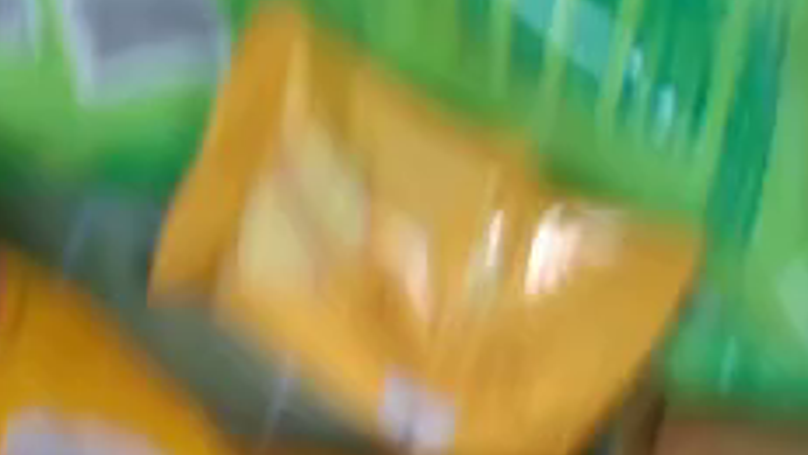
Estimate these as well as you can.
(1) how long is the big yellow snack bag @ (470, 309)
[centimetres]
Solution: 8.6 cm
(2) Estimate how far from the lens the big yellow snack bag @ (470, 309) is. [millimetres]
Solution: 352 mm
